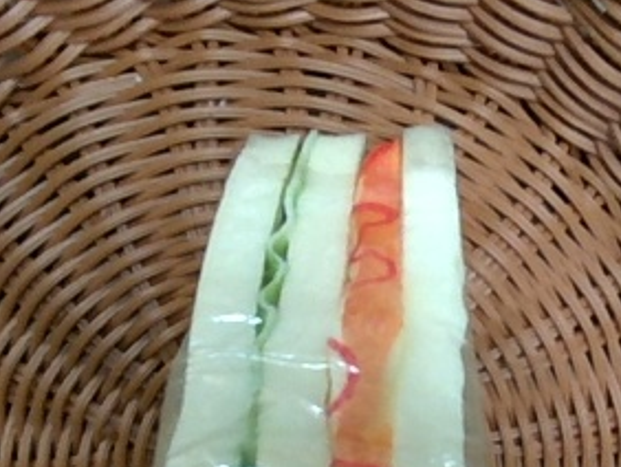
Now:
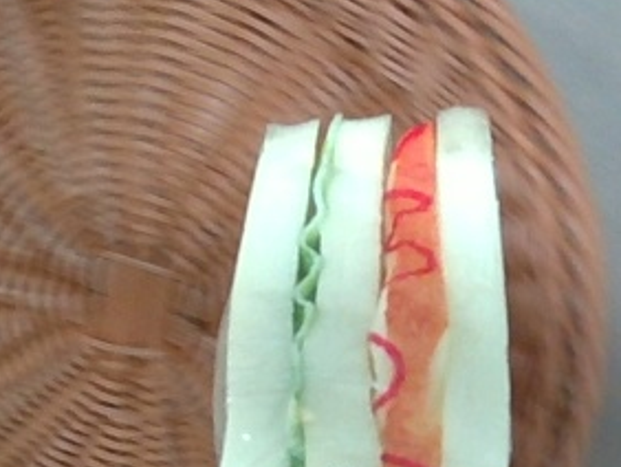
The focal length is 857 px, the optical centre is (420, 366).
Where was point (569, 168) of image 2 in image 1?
out of view
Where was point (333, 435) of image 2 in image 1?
moved
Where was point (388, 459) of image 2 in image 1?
moved
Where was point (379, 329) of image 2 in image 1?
moved
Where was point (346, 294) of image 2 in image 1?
moved
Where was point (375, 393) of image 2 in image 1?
moved
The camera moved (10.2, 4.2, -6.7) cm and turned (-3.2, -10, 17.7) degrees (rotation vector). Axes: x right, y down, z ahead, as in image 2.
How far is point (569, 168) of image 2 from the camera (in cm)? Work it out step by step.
In image 1: out of view, so can't triangulate
Depth ≈ 22.5 cm
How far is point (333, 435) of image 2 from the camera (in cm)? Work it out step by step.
In image 1: it moved, so can't triangulate
Depth ≈ 14.0 cm
